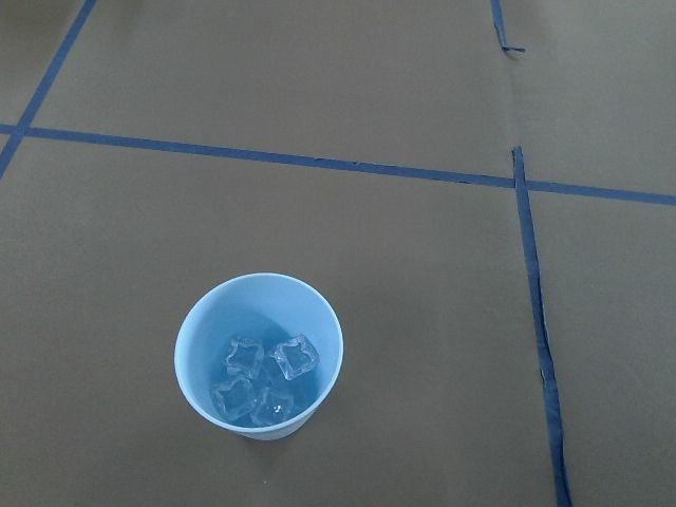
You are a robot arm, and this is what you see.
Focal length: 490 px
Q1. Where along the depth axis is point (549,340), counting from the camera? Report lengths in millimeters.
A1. It's roughly 330 millimeters from the lens.

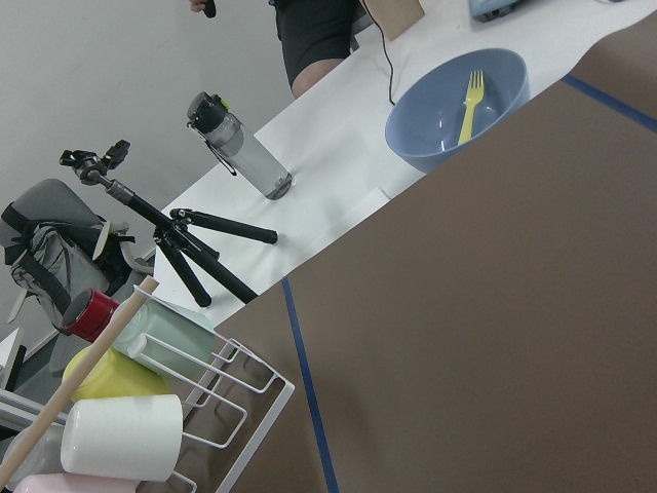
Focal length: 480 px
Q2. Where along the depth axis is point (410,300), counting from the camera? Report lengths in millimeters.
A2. It's roughly 471 millimeters from the lens.

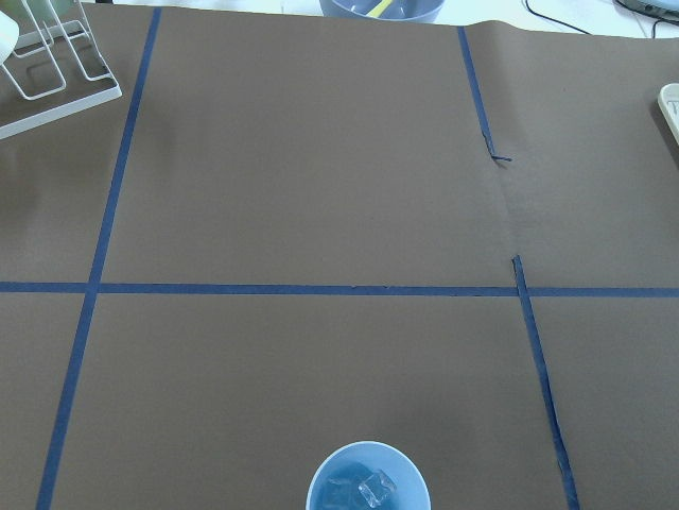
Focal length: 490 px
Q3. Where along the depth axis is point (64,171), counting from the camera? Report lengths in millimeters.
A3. It's roughly 499 millimeters from the lens.

